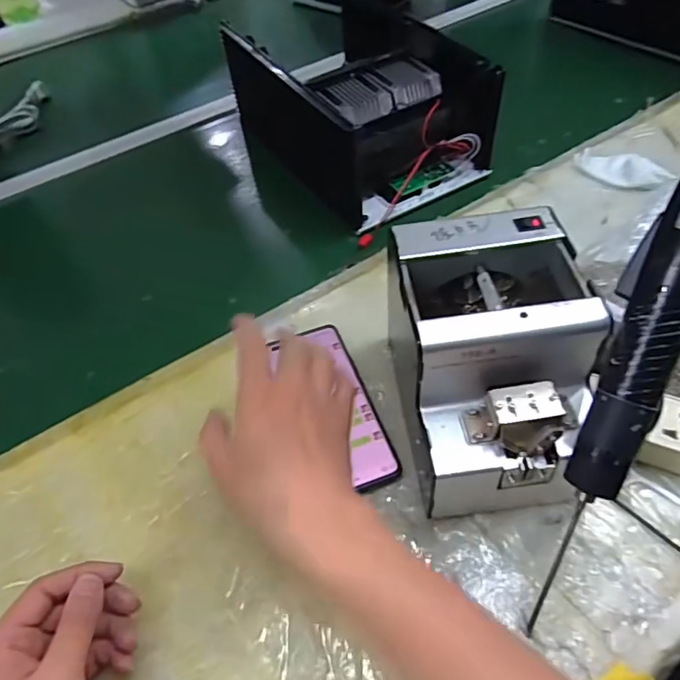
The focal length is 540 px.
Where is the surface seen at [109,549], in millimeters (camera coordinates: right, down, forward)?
(-177, 161, 410)

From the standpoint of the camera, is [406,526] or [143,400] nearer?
[406,526]

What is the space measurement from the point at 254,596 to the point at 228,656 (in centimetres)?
4.0

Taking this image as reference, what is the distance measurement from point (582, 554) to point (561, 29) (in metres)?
0.928

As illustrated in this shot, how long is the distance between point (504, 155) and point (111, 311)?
67.7 centimetres

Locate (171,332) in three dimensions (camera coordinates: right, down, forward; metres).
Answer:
(-0.314, -0.014, 1.002)

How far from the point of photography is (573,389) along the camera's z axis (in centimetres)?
38.0

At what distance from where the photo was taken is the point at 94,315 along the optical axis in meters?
0.909

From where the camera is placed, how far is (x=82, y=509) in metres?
0.429

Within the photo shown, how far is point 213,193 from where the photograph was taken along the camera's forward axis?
975 millimetres

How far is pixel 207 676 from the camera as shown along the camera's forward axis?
350 mm

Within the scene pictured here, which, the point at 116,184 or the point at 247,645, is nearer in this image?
the point at 247,645

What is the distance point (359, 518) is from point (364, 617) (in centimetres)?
5.3

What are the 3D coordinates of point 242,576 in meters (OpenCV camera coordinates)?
(-0.070, 0.171, 0.386)

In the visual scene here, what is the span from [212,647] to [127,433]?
0.195 metres

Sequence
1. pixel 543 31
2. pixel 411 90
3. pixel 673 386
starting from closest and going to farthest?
1. pixel 673 386
2. pixel 411 90
3. pixel 543 31

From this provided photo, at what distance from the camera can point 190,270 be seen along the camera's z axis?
39.35 inches

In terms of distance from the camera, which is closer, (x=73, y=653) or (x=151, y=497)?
(x=73, y=653)

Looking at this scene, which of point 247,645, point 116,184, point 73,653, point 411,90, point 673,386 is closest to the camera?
point 73,653

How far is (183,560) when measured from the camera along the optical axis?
1.307 feet

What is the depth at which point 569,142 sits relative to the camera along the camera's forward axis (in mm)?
696

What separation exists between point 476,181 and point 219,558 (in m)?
0.519

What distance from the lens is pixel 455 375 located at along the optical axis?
0.379 m
